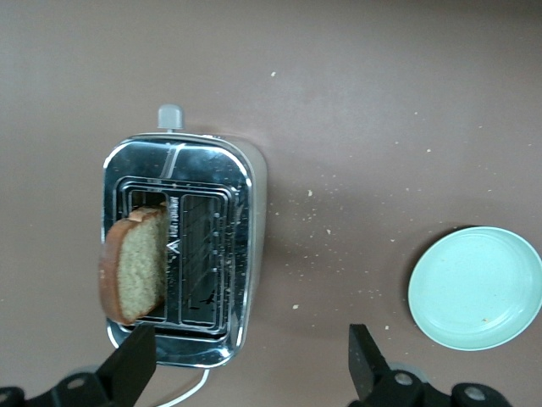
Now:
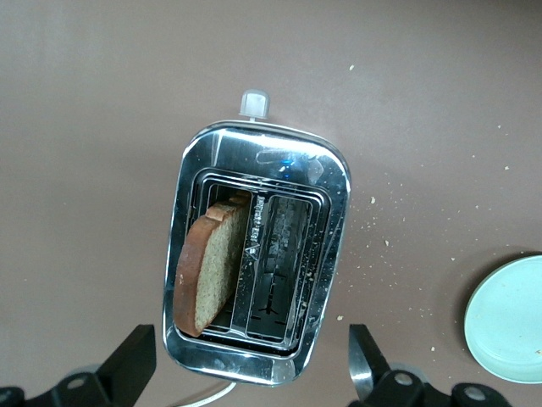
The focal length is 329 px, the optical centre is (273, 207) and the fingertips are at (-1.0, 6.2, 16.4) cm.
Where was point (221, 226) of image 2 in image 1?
[141, 226]
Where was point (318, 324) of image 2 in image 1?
[241, 306]
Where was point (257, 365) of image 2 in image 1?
[193, 349]
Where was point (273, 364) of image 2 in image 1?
[208, 347]
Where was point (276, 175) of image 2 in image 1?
[183, 177]
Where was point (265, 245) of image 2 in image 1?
[188, 240]
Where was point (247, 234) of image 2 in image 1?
[167, 231]
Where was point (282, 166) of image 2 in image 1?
[187, 168]
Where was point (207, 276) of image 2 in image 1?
[131, 270]
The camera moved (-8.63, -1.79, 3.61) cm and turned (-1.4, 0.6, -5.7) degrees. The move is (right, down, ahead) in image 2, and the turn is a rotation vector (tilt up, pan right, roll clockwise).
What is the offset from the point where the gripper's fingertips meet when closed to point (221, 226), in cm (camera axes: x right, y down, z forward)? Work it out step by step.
In image 1: (141, 226)
Lens distortion: small
With the camera's turn undone = (141, 226) rotated by (1.4, -0.6, 5.7) degrees = (136, 205)
Disparity in x = 136 - 221 = -85 px
Pixels from centre = 136 - 273 = -137 px
Depth = (focal length * move right - pixels from centre * move ahead) / disparity = (329 * (-8.63) - (-137) * 3.61) / (-85) = (-2839.27 - (-494.57)) / (-85) = -2344.7 / (-85) = 27.6 cm
Right of the camera = (x - centre x) * depth / focal length = (221 - 273) * 27.6 / 329 = -4.4 cm
Down from the camera = (y - centre y) * depth / focal length = (226 - 207) * 27.6 / 329 = 1.6 cm
Offset = (right, down, depth) - fingertips = (-4.4, 1.6, 27.6) - (-1.0, 6.2, 16.4) = (-3.4, -4.6, 11.2) cm
Would the fingertips close on that exact spot? no
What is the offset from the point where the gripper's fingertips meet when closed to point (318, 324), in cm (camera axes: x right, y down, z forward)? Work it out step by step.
In image 1: (241, 306)
Lens distortion: small
With the camera's turn undone = (241, 306) rotated by (1.4, -0.6, 5.7) degrees = (229, 294)
Disparity in x = 229 - 318 = -89 px
Pixels from centre = 229 - 273 = -44 px
Depth = (focal length * move right - pixels from centre * move ahead) / disparity = (329 * (-8.63) - (-44) * 3.61) / (-89) = (-2839.27 - (-158.84)) / (-89) = -2680.43 / (-89) = 30.1 cm
Right of the camera = (x - centre x) * depth / focal length = (318 - 273) * 30.1 / 329 = 4.1 cm
Down from the camera = (y - centre y) * depth / focal length = (324 - 207) * 30.1 / 329 = 10.7 cm
Offset = (right, down, depth) - fingertips = (4.1, 10.7, 30.1) - (-1.0, 6.2, 16.4) = (5.1, 4.5, 13.7) cm
Would the fingertips close on that exact spot? no
